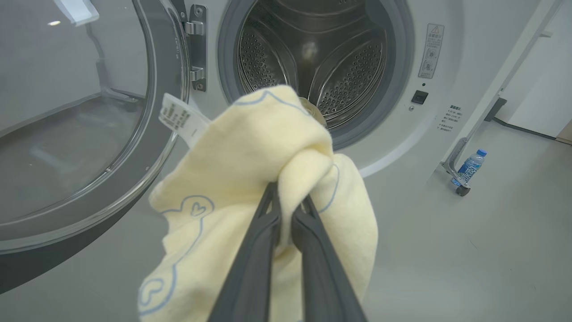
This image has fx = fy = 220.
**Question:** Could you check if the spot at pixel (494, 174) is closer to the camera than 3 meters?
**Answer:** yes

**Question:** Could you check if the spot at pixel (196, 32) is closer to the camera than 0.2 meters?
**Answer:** no

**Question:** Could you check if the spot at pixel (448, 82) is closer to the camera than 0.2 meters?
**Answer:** no

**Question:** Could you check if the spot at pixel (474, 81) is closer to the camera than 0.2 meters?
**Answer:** no

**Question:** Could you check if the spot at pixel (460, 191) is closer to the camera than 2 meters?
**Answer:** yes

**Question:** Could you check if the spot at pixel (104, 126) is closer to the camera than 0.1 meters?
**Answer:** no

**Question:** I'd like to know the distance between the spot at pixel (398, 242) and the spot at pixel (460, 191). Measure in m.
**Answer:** around 0.615 meters

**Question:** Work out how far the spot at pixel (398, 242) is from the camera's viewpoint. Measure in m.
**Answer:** around 0.743 meters

